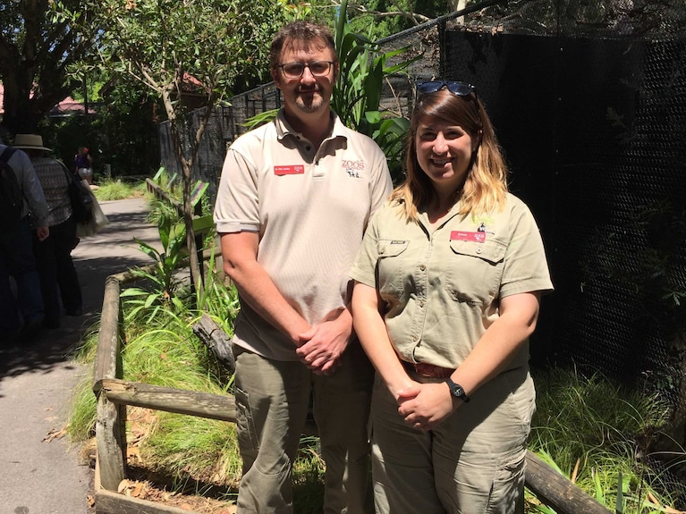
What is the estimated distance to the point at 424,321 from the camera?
7.01 ft

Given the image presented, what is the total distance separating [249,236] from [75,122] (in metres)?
33.0

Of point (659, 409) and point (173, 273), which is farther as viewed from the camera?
point (173, 273)

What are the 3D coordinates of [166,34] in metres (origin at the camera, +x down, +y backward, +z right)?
(-1.79, -5.69, -1.41)

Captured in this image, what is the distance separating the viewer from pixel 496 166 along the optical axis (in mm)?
2208

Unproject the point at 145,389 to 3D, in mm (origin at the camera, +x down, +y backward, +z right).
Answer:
(673, -3605, -1004)

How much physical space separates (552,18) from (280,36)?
87.7 inches

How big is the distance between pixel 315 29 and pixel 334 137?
1.23 feet

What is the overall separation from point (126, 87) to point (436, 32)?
11.8ft

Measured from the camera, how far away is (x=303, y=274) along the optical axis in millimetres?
2477

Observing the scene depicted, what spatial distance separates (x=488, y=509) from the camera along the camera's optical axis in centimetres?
207

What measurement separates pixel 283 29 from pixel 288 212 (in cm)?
64

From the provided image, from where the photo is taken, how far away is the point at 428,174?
2.19 m

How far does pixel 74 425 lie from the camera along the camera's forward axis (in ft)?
15.1

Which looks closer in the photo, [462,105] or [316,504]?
[462,105]

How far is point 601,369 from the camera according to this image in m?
4.02

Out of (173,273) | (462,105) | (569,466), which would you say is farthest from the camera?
(173,273)

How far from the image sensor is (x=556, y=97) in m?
4.12

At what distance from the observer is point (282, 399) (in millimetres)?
2561

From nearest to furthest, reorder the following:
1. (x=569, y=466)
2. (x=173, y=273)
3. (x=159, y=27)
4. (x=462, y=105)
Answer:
(x=462, y=105), (x=569, y=466), (x=159, y=27), (x=173, y=273)

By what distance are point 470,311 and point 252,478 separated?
112 cm

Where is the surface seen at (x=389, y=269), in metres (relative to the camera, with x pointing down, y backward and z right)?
(0.04, -2.20, 0.15)

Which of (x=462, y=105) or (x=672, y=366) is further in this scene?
(x=672, y=366)
